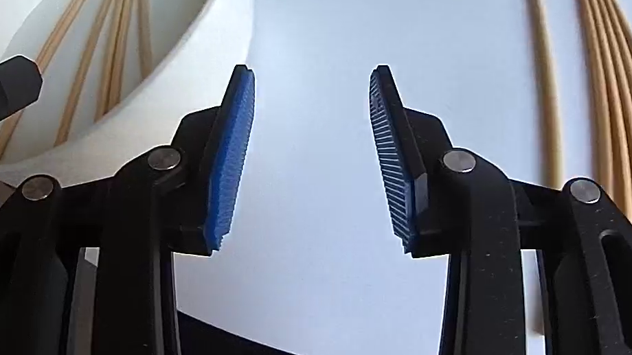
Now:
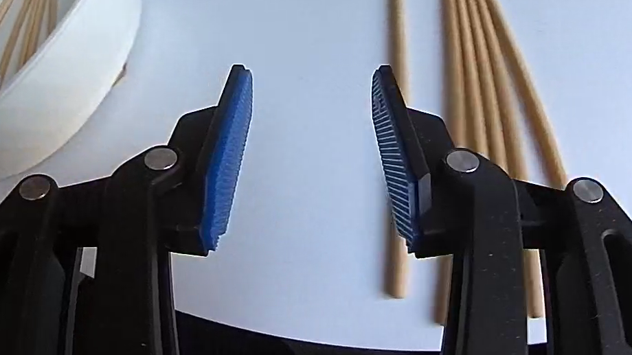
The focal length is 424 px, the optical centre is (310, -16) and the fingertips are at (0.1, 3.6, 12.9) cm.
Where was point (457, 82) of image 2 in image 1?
[604, 116]
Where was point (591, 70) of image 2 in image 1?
out of view
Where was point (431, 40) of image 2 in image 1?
[577, 71]
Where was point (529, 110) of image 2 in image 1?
out of view
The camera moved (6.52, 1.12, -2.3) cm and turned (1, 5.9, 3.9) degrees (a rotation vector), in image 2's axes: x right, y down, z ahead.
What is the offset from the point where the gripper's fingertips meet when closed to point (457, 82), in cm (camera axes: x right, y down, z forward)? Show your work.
Same point in image 1: (604, 116)
Lens distortion: too large to triangulate
Estimated depth ≈ 22.1 cm
Right of the camera ≈ 8.2 cm
Down from the camera ≈ 5.5 cm
From the fingertips = (right, down, depth) - fingertips = (8.2, 5.5, 22.1) - (0.1, 3.6, 12.9) = (8.1, 1.9, 9.2) cm
Would closing now pinch that exact spot? no
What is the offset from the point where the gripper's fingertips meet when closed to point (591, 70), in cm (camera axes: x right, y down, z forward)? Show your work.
Same point in image 1: out of view, so can't triangulate
Estimated depth ≈ 20.5 cm
Right of the camera ≈ 16.5 cm
Down from the camera ≈ 5.1 cm
From the fingertips = (right, down, depth) - fingertips = (16.5, 5.1, 20.5) - (0.1, 3.6, 12.9) = (16.4, 1.5, 7.6) cm
Would closing now pinch that exact spot? no
